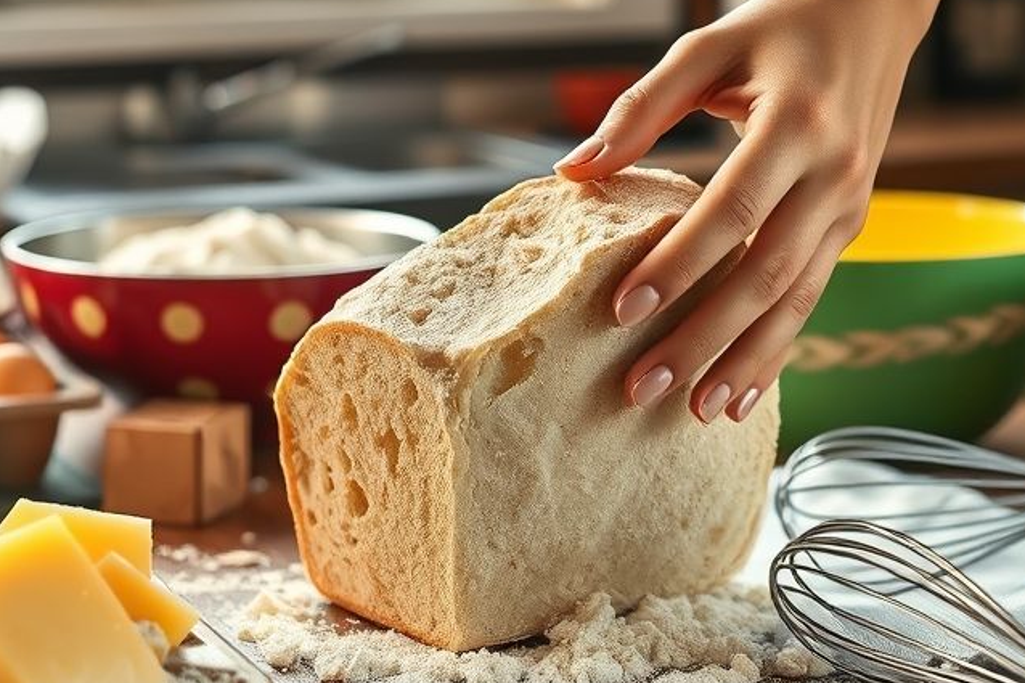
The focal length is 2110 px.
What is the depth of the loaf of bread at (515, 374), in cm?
103.7
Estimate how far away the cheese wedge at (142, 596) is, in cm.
88.7
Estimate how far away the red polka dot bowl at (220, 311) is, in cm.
138.3
